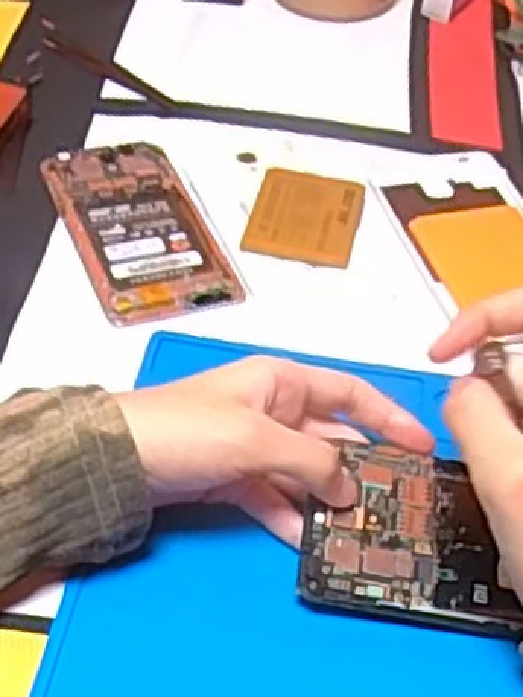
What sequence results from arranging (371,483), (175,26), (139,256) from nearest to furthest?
(371,483)
(139,256)
(175,26)

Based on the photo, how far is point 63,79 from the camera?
2.117ft

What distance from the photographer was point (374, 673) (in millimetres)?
356

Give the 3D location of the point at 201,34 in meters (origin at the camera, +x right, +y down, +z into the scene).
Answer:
(-0.041, -0.201, 0.706)

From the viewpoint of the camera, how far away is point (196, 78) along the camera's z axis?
66.5 cm

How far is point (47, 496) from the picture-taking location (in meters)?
0.344

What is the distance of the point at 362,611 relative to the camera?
0.361 m

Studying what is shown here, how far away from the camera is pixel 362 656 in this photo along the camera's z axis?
36.0 cm

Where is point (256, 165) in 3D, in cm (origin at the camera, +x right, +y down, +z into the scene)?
(-0.4, -9.8, 58.5)

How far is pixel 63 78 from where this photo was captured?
2.121ft

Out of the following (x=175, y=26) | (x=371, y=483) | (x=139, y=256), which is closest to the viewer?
(x=371, y=483)

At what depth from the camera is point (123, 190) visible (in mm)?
559

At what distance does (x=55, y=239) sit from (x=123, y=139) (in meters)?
0.103

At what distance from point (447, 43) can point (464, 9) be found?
0.043 meters

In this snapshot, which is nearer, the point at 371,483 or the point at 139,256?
the point at 371,483

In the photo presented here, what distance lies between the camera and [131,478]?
0.349 meters

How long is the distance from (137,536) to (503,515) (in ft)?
0.441

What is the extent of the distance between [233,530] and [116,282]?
0.533ft

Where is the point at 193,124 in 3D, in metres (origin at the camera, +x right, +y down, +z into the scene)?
(-0.041, -0.128, 0.622)

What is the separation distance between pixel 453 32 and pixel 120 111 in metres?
0.248

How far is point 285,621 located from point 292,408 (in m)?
0.082
